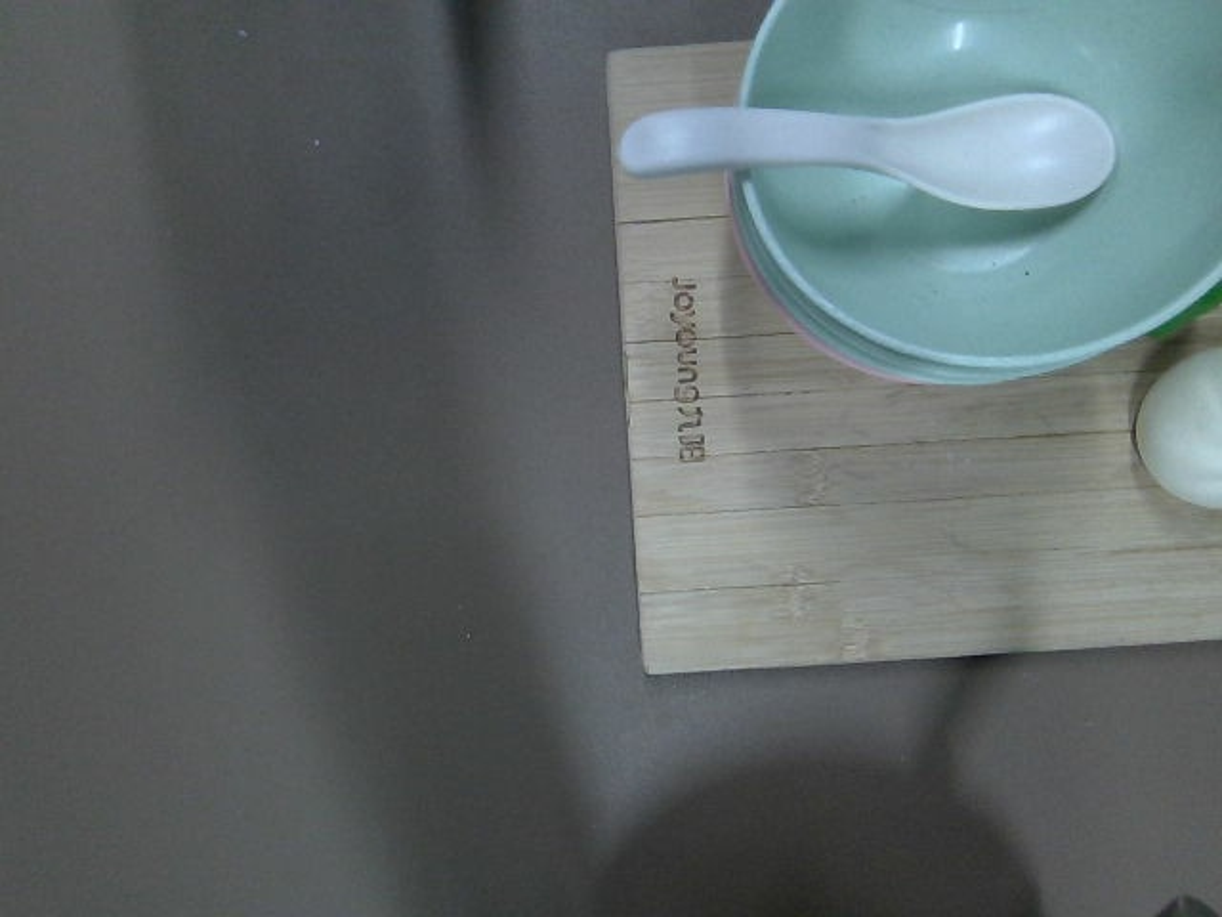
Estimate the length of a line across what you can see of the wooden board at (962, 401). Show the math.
True span ≈ 19.9 cm
Edges: (628, 420), (1143, 392)
Span in pixels = √((1143 − 628)² + (420 − 392)²) = 516 px
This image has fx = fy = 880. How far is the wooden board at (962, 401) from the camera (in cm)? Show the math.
Distance = focal length × true span / span in pixels = 880 × 19.9 / 516 = 33.9 cm
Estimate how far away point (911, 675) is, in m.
0.364
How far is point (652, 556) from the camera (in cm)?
34.8
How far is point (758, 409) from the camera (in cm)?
34.2
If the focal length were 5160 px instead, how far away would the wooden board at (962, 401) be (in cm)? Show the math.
Distance = focal length × true span / span in pixels = 5160 × 19.9 / 516 = 199.0 cm
